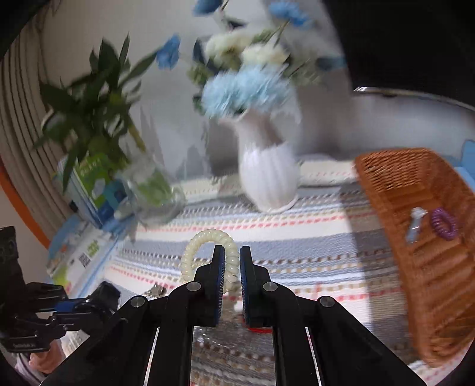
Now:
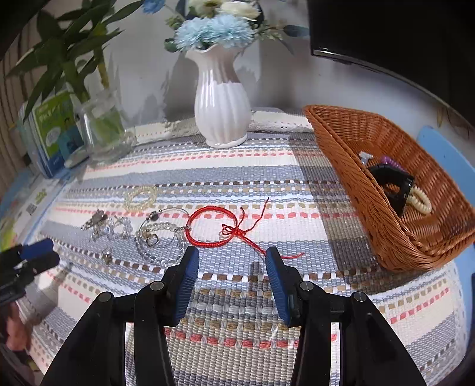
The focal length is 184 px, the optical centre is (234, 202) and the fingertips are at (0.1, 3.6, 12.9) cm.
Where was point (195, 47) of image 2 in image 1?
[227, 114]
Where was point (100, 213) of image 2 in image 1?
[159, 288]
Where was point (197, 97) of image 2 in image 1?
[241, 165]
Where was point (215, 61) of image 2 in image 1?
[254, 124]
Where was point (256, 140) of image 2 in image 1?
[307, 200]
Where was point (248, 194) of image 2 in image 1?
[301, 275]
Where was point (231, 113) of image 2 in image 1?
[278, 179]
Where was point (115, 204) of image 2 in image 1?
[173, 277]
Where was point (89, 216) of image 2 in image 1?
[147, 285]
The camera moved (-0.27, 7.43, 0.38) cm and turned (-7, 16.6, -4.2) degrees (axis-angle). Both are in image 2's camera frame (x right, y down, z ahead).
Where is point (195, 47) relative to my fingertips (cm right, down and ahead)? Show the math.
Same point in image 1: (227, 114)
Lens distortion: too large to triangulate
Depth by eye ≈ 17.4 cm
Right of the camera ≈ -5.1 cm
Down from the camera ≈ -20.6 cm
From the fingertips = (right, down, depth) − fingertips = (-5.1, -20.6, 17.4) − (0.1, 3.6, 12.9) = (-5.2, -24.2, 4.5) cm
If I closed now, would that point be between the fingertips? no
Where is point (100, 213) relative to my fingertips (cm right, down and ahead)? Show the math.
Same point in image 1: (159, 288)
Lens distortion: too large to triangulate
Depth by eye ≈ 20.0 cm
Right of the camera ≈ -18.2 cm
Down from the camera ≈ 1.5 cm
From the fingertips = (right, down, depth) − fingertips = (-18.2, 1.5, 20.0) − (0.1, 3.6, 12.9) = (-18.3, -2.1, 7.1) cm
If I closed now, would that point be between the fingertips? no
